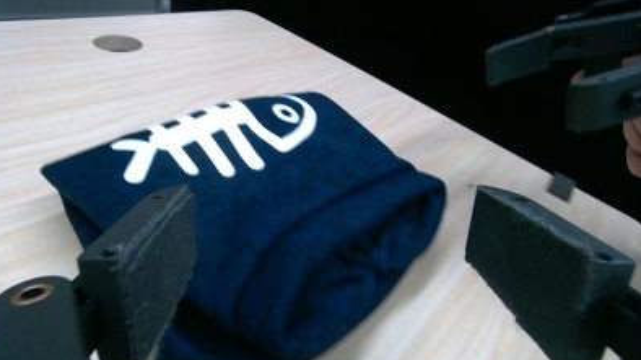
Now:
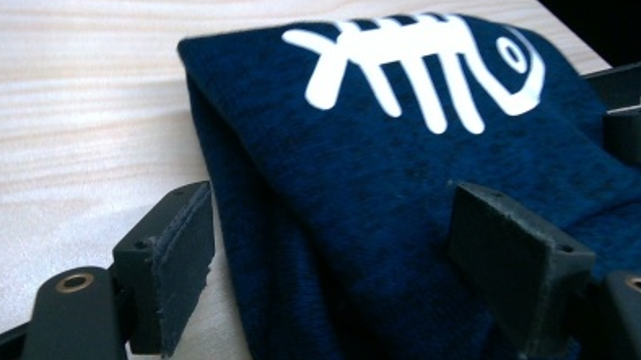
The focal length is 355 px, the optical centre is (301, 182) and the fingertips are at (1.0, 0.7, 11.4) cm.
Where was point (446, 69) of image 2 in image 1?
[230, 136]
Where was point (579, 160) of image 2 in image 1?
[330, 165]
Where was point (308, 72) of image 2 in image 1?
[126, 164]
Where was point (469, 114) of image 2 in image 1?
[252, 159]
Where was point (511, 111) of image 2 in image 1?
[284, 149]
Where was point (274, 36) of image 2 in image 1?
[104, 148]
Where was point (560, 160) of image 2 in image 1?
[317, 169]
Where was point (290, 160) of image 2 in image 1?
[115, 216]
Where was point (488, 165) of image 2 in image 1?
[268, 185]
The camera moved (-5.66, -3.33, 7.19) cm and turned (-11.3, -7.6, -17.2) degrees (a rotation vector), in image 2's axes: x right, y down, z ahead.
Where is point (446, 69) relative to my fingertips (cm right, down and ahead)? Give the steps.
In image 1: (230, 136)
Lens distortion: small
With the camera's turn undone = (230, 136) rotated by (11.3, 7.6, 17.2) degrees = (303, 51)
Shift in x = 303 - 446 = -143 px
Pixels from centre = 303 - 301 = 2 px
Depth = (focal length × move right - pixels from centre × move ahead) / shift = (355 × (-5.66) - 2 × 7.19) / (-143) = (-2009.3 - 14.38) / (-143) = -2023.68 / (-143) = 14.2 cm
Right of the camera = (x - centre x) × depth / focal length = (446 - 301) × 14.2 / 355 = 5.8 cm
Down from the camera = (y - centre y) × depth / focal length = (69 - 182) × 14.2 / 355 = -4.5 cm
From the fingertips = (right, down, depth) - fingertips = (5.8, -4.5, 14.2) - (1.0, 0.7, 11.4) = (4.8, -5.2, 2.8) cm
Between the fingers? no
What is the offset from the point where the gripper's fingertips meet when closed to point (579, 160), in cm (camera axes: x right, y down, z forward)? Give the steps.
In image 1: (330, 165)
Lens distortion: small
With the camera's turn undone = (330, 165) rotated by (11.3, 7.6, 17.2) degrees = (394, 110)
Shift in x = 394 - 579 = -185 px
Pixels from centre = 394 - 301 = 93 px
Depth = (focal length × move right - pixels from centre × move ahead) / shift = (355 × (-5.66) - 93 × 7.19) / (-185) = (-2009.3 - 668.67) / (-185) = -2677.97 / (-185) = 14.5 cm
Right of the camera = (x - centre x) × depth / focal length = (579 - 301) × 14.5 / 355 = 11.4 cm
Down from the camera = (y - centre y) × depth / focal length = (160 - 182) × 14.5 / 355 = -0.9 cm
From the fingertips = (right, down, depth) - fingertips = (11.4, -0.9, 14.5) - (1.0, 0.7, 11.4) = (10.4, -1.6, 3.1) cm
Between the fingers? no
